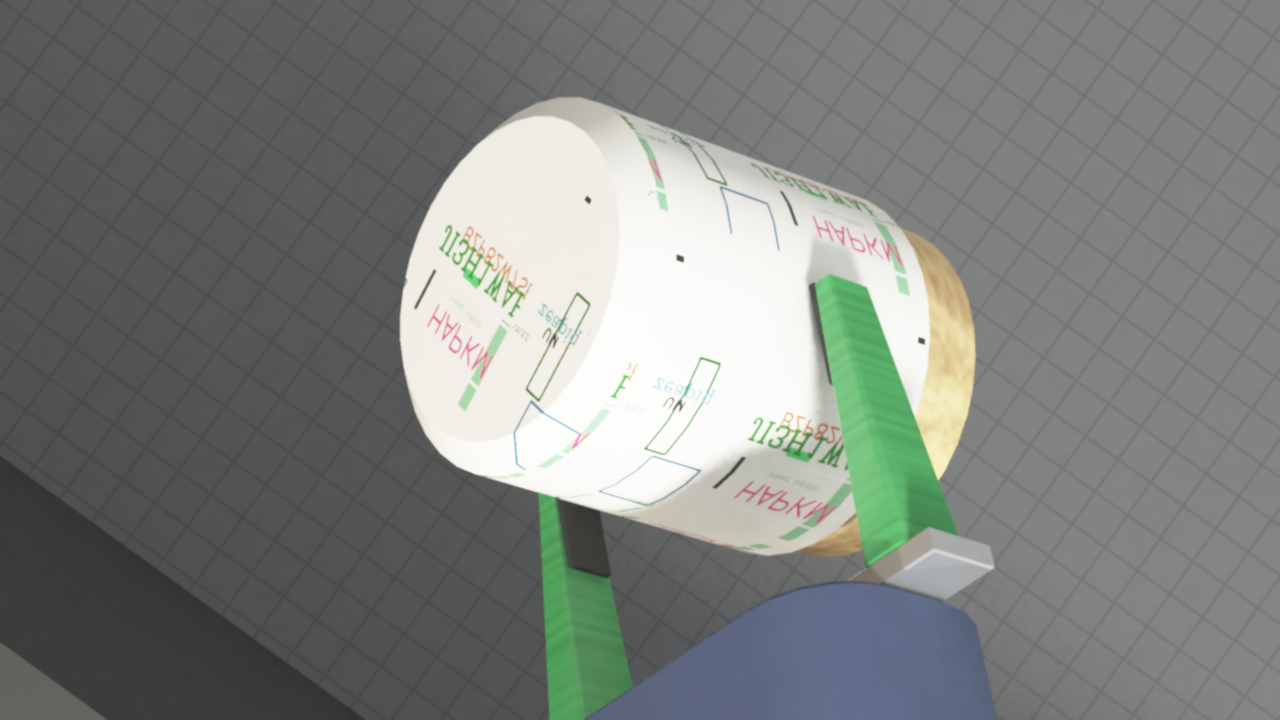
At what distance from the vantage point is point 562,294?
99.9 cm

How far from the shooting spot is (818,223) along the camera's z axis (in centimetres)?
102.9

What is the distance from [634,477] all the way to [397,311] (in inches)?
37.73

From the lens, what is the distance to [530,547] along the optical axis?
6.419 feet

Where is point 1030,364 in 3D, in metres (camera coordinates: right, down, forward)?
(0.163, 0.002, 1.962)

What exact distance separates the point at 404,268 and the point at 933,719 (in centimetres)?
102.8

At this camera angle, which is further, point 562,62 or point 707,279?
point 562,62

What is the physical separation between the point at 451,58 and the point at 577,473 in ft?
3.210

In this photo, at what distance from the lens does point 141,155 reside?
77.47 inches

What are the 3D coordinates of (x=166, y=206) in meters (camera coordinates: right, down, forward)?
(-0.198, -0.064, 1.966)

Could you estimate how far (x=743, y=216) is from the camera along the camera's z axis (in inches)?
39.75

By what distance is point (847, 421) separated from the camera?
38.97 inches

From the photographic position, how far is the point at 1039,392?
6.435ft

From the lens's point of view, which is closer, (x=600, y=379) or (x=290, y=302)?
(x=600, y=379)

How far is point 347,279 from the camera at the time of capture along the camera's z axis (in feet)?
6.444

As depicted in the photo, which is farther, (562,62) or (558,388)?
(562,62)

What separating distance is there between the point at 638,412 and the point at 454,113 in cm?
98.4
